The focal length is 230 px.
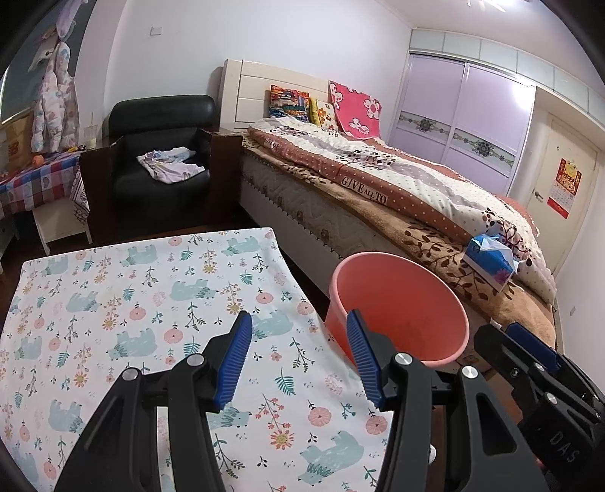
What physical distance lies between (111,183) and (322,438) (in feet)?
4.183

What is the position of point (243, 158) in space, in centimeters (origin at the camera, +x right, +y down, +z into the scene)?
(-33.0, -57.0, 123.2)

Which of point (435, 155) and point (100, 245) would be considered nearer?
point (100, 245)

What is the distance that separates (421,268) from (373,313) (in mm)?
129

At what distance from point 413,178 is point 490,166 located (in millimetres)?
2159

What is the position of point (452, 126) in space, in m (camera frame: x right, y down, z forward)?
(1.797, -1.550, 2.009)

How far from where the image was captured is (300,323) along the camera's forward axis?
280 mm

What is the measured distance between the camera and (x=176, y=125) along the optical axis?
1.258 metres

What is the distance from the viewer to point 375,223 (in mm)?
626

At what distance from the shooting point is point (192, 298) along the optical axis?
28.0 centimetres

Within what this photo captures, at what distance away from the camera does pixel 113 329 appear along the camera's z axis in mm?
205

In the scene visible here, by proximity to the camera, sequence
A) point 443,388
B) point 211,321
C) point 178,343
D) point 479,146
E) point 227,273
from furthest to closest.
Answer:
1. point 479,146
2. point 227,273
3. point 211,321
4. point 178,343
5. point 443,388

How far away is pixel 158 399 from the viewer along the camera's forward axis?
6.0cm

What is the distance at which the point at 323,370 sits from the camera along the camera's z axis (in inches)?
9.12

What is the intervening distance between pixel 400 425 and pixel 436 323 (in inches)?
14.63

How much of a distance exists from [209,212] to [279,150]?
0.553 metres

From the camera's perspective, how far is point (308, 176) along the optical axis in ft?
2.728

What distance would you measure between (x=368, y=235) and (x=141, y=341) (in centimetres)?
61.7

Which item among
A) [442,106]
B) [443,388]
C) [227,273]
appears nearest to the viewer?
[443,388]

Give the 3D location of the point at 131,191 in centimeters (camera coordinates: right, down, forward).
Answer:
(-84.0, -32.8, 90.1)

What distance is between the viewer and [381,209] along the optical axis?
648 millimetres

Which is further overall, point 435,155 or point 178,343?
point 435,155

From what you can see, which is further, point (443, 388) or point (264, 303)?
point (264, 303)
